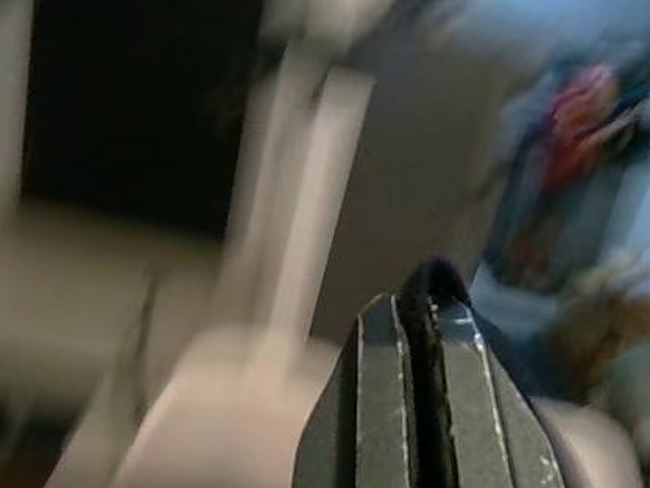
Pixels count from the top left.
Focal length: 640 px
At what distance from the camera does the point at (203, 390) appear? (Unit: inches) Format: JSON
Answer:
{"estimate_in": 34.5}
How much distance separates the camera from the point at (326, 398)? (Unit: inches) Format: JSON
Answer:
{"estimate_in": 3.2}
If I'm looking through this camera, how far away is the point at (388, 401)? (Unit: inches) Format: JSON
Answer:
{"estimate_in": 3.1}
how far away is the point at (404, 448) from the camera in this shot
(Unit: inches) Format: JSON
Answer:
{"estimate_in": 2.9}
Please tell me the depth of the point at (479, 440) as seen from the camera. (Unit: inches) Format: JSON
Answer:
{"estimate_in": 2.9}
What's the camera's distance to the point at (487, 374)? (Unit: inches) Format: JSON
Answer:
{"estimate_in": 3.2}
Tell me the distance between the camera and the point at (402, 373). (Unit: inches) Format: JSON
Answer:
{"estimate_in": 3.3}
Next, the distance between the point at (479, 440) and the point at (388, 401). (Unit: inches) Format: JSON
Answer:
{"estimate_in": 0.5}
